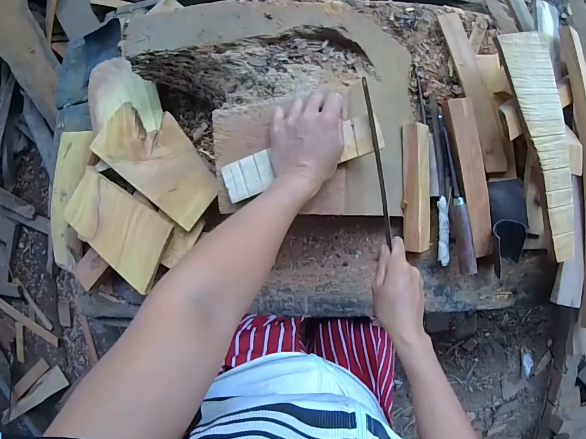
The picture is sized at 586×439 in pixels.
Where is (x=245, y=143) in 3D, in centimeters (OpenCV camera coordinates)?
(-6.4, -10.2, 47.7)

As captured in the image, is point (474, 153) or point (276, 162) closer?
point (276, 162)

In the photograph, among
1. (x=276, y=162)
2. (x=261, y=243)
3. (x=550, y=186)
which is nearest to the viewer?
(x=261, y=243)

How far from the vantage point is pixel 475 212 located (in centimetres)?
58.4

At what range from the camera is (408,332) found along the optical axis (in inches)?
15.77

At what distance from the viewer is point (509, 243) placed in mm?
578

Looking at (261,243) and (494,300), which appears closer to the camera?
(261,243)

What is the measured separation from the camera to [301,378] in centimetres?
36.8

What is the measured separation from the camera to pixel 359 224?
0.642 meters

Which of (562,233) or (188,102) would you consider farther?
(188,102)

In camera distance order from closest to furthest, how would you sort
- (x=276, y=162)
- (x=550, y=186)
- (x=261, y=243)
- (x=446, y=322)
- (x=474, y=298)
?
(x=261, y=243) → (x=276, y=162) → (x=550, y=186) → (x=474, y=298) → (x=446, y=322)

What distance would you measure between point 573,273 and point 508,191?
0.208 metres

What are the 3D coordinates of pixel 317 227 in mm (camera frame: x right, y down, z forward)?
(44, 14, 641)

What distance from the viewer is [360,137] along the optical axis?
1.494 ft

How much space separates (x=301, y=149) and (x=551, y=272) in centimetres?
62.0

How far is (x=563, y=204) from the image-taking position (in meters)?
0.487

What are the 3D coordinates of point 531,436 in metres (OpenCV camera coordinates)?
(1.190, 1.068, 1.276)

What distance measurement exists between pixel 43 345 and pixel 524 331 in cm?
207.1

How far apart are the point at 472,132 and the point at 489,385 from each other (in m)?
1.240

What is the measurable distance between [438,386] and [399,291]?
126 mm

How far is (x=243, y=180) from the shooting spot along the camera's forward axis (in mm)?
456

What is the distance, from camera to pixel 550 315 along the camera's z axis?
1241 millimetres

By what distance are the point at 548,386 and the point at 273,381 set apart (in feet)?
5.228
